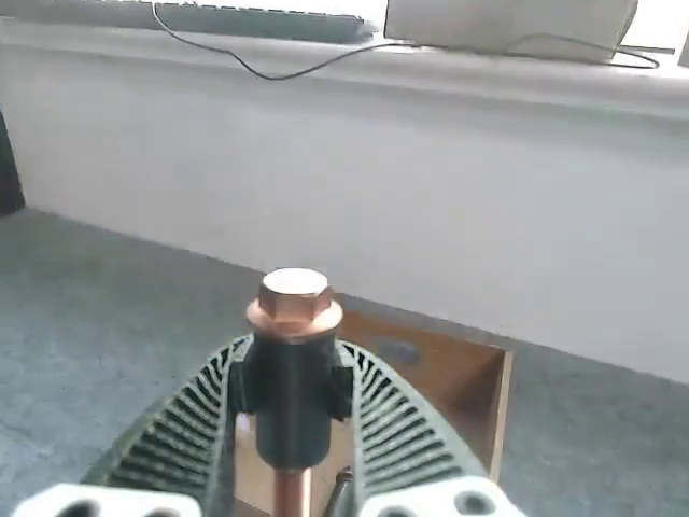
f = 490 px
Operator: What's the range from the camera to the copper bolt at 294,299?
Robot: about 10.9 cm
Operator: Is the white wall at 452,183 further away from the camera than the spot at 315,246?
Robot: no
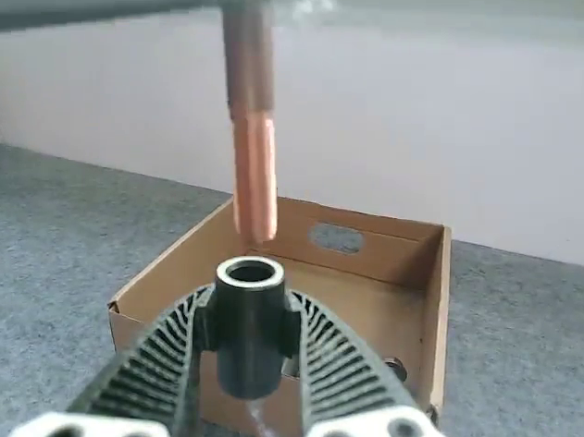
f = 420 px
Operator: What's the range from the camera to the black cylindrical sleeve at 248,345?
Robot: about 11.3 cm
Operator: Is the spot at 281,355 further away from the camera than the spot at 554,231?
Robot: no
